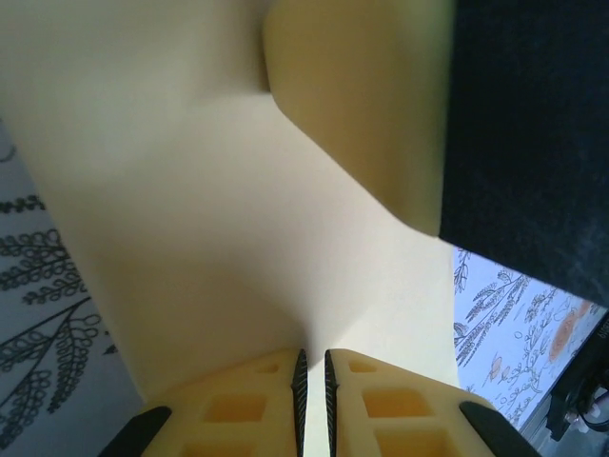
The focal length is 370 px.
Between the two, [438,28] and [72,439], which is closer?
[438,28]

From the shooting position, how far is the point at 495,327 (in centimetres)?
17.2

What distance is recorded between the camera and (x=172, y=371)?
7.2 cm

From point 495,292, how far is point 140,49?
16.0cm

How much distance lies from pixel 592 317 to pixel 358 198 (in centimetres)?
32.0

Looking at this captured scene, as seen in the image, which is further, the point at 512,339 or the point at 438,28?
the point at 512,339

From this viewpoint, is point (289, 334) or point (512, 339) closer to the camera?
point (289, 334)

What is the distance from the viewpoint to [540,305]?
0.679 feet

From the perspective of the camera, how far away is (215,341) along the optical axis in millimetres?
76

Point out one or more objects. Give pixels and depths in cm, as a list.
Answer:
- sheet [218, 208]: 6.8 cm

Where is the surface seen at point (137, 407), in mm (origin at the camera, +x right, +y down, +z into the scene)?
(-32, 34, 70)

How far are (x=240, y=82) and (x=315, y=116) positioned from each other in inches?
0.70

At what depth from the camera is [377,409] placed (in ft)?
0.22

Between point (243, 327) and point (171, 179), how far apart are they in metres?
0.04

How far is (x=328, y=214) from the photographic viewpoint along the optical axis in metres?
0.09

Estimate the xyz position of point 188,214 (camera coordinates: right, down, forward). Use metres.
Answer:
(-0.021, -0.003, 0.065)

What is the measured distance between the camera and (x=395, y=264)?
0.11m

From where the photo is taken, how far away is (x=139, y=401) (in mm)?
69
